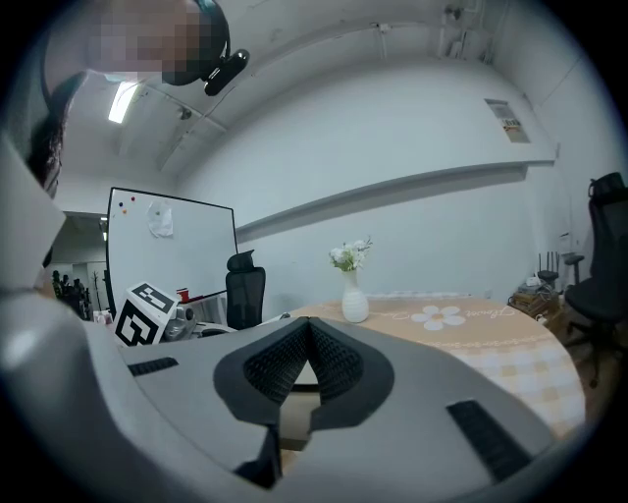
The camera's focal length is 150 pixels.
Between the spot at pixel (238, 182) and the spot at pixel (443, 305), the object deeper in the scene is the spot at pixel (238, 182).
The depth of the spot at pixel (421, 223) is 103cm.
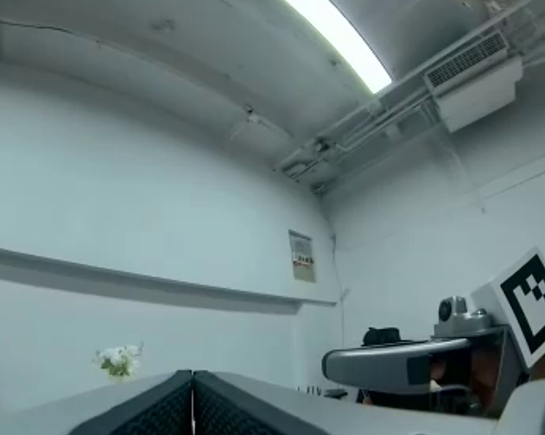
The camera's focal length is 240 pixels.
Between the spot at pixel (11, 187) and the spot at pixel (333, 304), the object deeper in the scene is the spot at pixel (333, 304).
The depth of the spot at pixel (122, 361) is 56cm.
